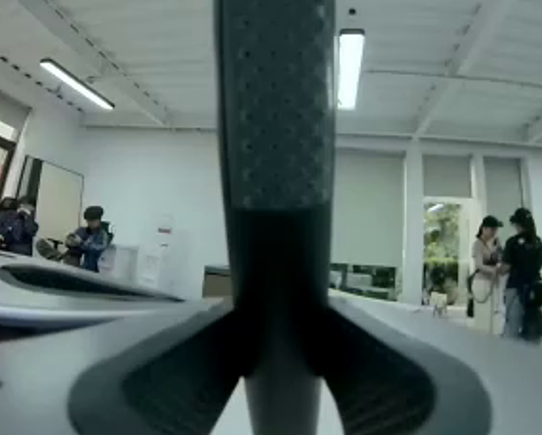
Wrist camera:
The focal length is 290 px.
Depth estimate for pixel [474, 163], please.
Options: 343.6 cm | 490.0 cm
343.6 cm
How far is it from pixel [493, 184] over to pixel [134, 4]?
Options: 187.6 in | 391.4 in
187.6 in
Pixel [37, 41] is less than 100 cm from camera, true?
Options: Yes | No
No
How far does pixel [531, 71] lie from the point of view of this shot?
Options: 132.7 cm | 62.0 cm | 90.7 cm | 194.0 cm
194.0 cm
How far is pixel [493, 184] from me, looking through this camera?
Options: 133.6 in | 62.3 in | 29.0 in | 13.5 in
133.6 in
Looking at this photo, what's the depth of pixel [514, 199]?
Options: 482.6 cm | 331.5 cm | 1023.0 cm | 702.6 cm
331.5 cm
